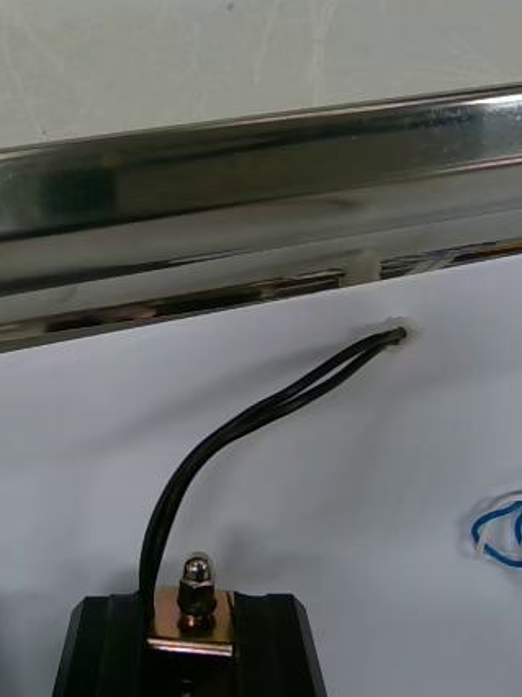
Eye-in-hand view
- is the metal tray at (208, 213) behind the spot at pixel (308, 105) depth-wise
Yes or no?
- no
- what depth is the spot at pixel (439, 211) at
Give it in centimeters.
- about 10.9 cm
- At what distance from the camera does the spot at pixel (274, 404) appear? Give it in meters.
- about 0.119 m
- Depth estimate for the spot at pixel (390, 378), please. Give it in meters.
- about 0.126 m
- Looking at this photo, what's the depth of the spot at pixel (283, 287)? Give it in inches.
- about 4.7 in
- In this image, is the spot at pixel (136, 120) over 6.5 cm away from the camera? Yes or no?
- yes
